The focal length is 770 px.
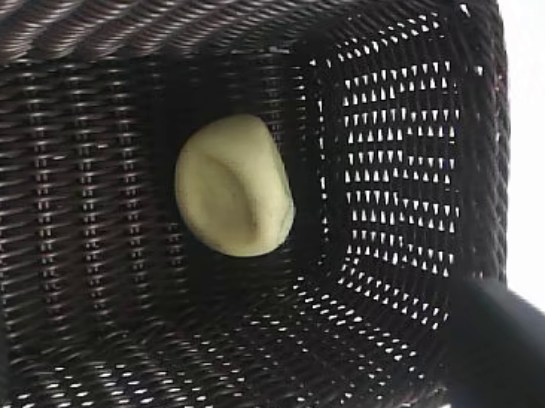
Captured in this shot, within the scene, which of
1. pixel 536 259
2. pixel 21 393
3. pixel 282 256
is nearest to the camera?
pixel 21 393

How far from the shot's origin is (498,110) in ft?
1.002

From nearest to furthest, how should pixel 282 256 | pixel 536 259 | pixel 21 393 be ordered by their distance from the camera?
pixel 21 393 < pixel 282 256 < pixel 536 259

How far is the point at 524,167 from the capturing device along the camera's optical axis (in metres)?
0.497

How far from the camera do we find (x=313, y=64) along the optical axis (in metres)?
0.366

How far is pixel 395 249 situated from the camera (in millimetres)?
352

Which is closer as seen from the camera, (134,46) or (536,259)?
(134,46)

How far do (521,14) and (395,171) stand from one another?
197 millimetres

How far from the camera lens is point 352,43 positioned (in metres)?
0.346

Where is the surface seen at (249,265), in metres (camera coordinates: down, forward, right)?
(0.028, 0.357, -0.011)

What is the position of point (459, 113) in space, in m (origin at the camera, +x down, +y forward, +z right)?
(-0.037, 0.314, 0.075)

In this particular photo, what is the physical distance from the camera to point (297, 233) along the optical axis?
37.4cm

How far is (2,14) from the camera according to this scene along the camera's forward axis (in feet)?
0.718

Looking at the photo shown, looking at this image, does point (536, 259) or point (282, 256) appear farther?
point (536, 259)

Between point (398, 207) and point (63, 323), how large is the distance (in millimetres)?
152

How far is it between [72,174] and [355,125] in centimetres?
13.4

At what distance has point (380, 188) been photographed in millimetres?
353

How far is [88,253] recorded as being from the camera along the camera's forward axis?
1.000 feet

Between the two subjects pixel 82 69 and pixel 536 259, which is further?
pixel 536 259

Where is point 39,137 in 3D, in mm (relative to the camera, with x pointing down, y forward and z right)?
(-25, 287, -88)

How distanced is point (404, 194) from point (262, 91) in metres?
0.079

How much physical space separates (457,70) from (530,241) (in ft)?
0.761
